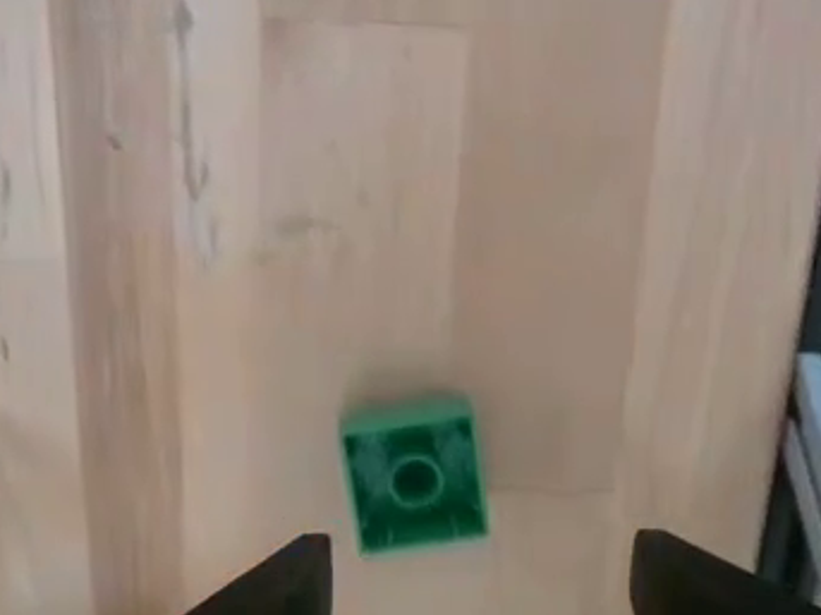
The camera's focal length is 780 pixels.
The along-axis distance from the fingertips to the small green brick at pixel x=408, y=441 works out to 2.6 inches.
